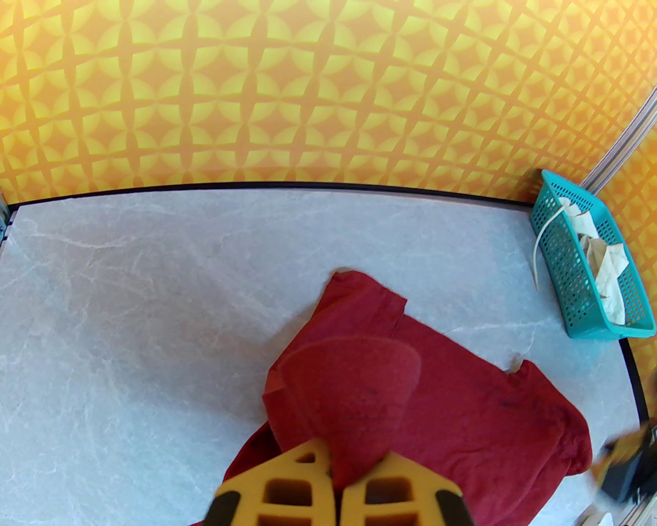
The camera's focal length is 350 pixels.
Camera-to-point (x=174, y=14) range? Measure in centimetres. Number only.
23.8
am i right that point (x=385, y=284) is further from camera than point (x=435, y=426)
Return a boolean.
True
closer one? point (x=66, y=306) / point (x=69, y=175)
point (x=66, y=306)
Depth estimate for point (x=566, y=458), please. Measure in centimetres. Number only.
33.7
